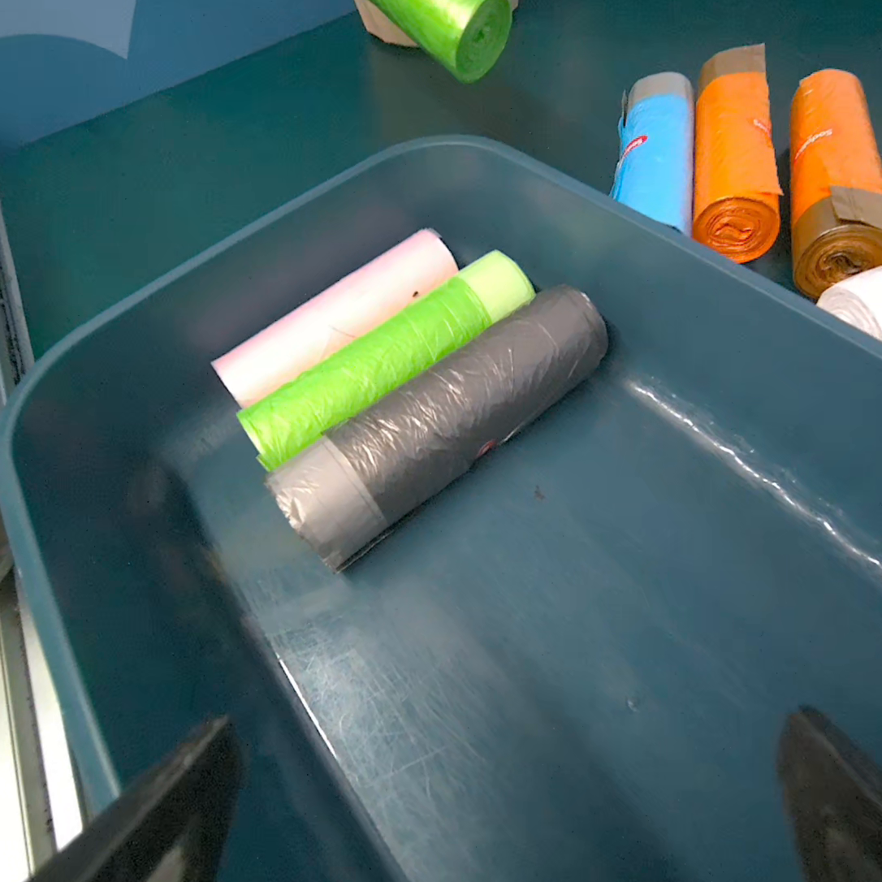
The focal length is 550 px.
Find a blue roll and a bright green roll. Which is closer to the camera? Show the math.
Blue roll: pixel (650, 188), depth ≈ 30.5 cm
Bright green roll: pixel (456, 18), depth ≈ 27.5 cm
Comparison: 27.5 < 30.5
Closer to the camera: bright green roll
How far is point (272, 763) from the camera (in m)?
0.191
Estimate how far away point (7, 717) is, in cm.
22.0
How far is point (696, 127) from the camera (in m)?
0.358
